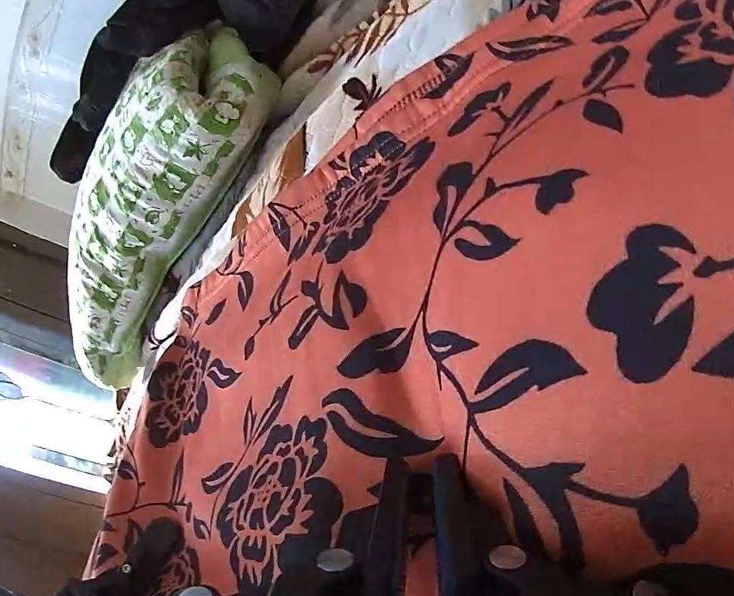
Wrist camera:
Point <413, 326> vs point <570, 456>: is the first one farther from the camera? Yes.
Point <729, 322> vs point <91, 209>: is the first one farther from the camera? No.
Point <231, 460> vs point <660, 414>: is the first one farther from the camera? Yes.
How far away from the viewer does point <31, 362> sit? Somewhere near 0.899 m.
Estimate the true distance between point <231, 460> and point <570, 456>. About 0.153 m apart.
